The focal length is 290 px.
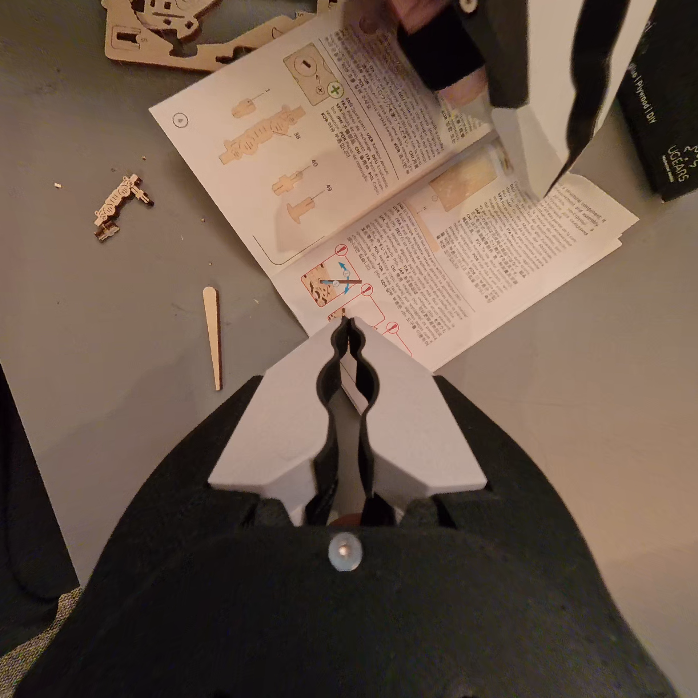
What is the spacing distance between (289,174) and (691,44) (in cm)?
18.4

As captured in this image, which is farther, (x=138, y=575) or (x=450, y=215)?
(x=450, y=215)

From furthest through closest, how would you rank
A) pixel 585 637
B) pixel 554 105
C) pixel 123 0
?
1. pixel 123 0
2. pixel 554 105
3. pixel 585 637

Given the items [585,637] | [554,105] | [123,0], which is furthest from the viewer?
[123,0]

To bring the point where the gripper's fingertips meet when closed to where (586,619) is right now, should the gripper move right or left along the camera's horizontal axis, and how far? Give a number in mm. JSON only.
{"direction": "right", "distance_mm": 36}

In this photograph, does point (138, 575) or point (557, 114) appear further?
point (557, 114)

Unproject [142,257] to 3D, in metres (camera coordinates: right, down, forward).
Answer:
(-0.108, -0.048, 0.153)

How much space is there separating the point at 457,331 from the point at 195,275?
141mm

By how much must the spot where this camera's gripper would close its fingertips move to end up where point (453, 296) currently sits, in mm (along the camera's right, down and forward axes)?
(55, -13, 3)

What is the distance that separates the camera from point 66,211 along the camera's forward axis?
0.152 meters

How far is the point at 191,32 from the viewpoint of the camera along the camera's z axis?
15.0 cm

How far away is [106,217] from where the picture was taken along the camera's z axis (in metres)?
0.149

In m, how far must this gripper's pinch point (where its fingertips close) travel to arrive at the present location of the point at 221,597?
0.122

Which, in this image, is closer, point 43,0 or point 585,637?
point 585,637

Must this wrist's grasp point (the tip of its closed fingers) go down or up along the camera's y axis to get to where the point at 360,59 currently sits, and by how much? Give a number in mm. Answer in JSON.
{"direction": "up", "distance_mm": 134}

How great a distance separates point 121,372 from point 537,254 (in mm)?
228

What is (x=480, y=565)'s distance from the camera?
48 mm

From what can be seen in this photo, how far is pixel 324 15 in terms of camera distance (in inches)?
5.80

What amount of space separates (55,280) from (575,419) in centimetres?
28.2

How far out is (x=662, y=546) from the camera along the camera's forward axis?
0.155 metres

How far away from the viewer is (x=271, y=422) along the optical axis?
7.8 cm

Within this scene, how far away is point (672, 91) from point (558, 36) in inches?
3.74

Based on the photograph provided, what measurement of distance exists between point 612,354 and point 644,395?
2.8 centimetres

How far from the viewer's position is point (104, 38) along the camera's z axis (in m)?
0.153

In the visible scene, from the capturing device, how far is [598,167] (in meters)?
0.157

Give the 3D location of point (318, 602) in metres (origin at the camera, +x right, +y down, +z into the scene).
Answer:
(-0.005, 0.038, 0.044)

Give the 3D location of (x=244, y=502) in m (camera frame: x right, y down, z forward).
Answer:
(-0.022, 0.032, 0.060)
